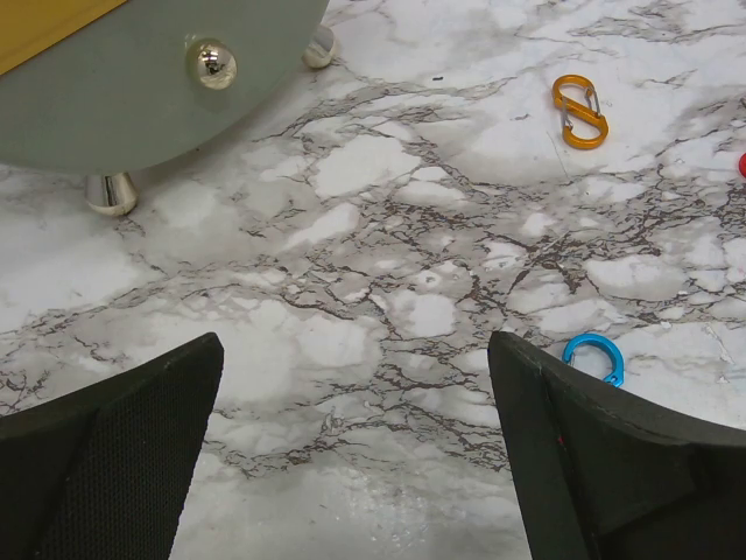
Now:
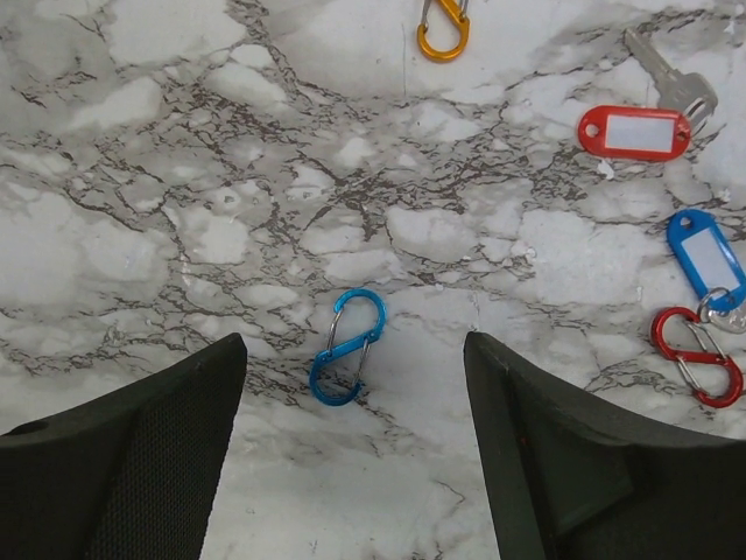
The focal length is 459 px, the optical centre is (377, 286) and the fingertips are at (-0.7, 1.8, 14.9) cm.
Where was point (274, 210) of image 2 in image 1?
[475, 282]
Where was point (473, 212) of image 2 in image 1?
[671, 252]
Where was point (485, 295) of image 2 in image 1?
[721, 325]
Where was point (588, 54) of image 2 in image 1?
[717, 120]
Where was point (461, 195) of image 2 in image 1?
[651, 240]
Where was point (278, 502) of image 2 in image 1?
out of view
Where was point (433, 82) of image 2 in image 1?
[588, 163]
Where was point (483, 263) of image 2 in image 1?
[702, 294]
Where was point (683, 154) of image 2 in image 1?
out of view
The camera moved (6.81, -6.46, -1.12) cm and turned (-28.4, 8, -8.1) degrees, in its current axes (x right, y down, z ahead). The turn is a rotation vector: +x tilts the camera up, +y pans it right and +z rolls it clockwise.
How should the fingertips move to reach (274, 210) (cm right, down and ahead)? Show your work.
Same point in image 1: (475, 282)
Lens distortion: small
Without the rotation = (475, 282) rotated by (28.4, -8, 8.1) degrees = (434, 48)
Parallax in y = 48 - 210 = -162 px
Pixels from centre = 48 - 286 = -238 px
Depth = (focal length * move down - pixels from centre * move ahead) / parallax = (459 * (-6.46) - (-238) * (-1.12)) / (-162) = (-2965.14 - 266.56) / (-162) = -3231.7 / (-162) = 19.9 cm
Right of the camera = (x - centre x) * depth / focal length = (274 - 377) * 19.9 / 459 = -4.5 cm
Down from the camera = (y - centre y) * depth / focal length = (210 - 286) * 19.9 / 459 = -3.3 cm
Offset = (right, down, depth) - fingertips = (-4.5, -3.3, 19.9) - (-0.7, 1.8, 14.9) = (-3.8, -5.1, 5.0) cm
Is that point where the fingertips would close? no
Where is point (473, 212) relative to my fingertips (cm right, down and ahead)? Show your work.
Same point in image 1: (671, 252)
Lens distortion: small
Without the rotation = (671, 252) rotated by (28.4, -8, 8.1) degrees = (641, 52)
Parallax in x = 641 - 473 = 168 px
Pixels from centre = 641 - 377 = 264 px
Depth = (focal length * move right - pixels from centre * move ahead) / parallax = (459 * 6.81 - 264 * (-1.12)) / 168 = (3125.79 - (-295.68)) / 168 = 3421.47 / 168 = 20.4 cm
Right of the camera = (x - centre x) * depth / focal length = (473 - 377) * 20.4 / 459 = 4.3 cm
Down from the camera = (y - centre y) * depth / focal length = (212 - 286) * 20.4 / 459 = -3.3 cm
Offset = (right, down, depth) - fingertips = (4.3, -3.3, 20.4) - (-0.7, 1.8, 14.9) = (5.0, -5.1, 5.5) cm
Is that point where the fingertips would close? no
